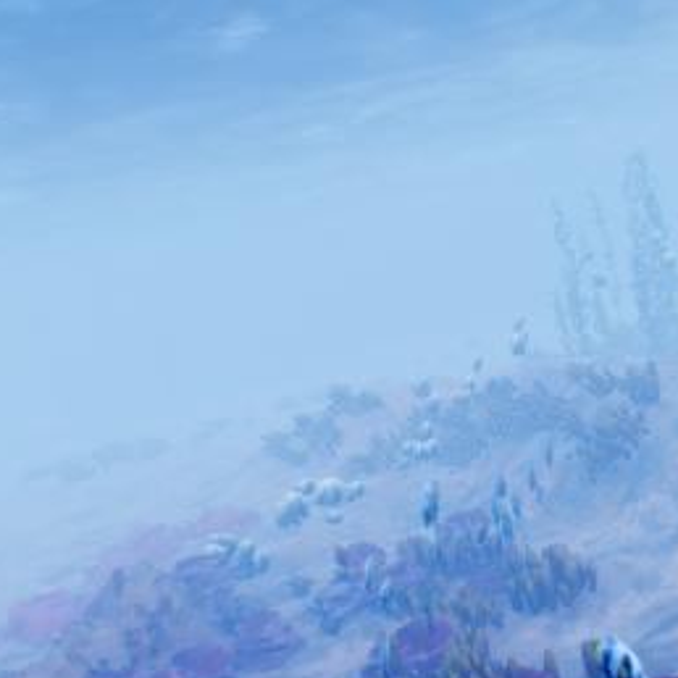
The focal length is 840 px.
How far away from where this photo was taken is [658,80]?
143 feet

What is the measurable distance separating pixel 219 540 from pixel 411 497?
18.9ft

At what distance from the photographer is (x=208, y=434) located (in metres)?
41.1

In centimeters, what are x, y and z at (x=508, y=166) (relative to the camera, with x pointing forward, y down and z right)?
(7047, -1415, 1452)

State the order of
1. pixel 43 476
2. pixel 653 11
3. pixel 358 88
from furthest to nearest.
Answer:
pixel 43 476
pixel 358 88
pixel 653 11

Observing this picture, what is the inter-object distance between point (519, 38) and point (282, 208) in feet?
129

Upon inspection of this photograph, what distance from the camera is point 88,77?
26407mm

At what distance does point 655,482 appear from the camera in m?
15.6

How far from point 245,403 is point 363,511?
3471 centimetres

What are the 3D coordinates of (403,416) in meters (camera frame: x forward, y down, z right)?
(24.19, 2.31, 1.97)

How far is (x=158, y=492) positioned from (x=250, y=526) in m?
8.95

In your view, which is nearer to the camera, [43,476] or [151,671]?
[151,671]

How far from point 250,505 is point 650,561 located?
13.7 meters

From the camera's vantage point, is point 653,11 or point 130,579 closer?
point 130,579

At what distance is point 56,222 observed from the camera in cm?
5256

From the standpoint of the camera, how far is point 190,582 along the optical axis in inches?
559

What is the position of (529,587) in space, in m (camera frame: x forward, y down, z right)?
(12.01, 3.74, 2.87)

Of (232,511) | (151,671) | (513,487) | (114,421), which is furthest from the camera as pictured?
(114,421)

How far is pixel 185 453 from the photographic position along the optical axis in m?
38.3

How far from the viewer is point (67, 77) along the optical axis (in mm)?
26083

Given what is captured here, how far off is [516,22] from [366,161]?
80.2ft

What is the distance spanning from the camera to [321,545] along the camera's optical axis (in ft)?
61.3

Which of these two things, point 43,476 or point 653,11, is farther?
point 43,476
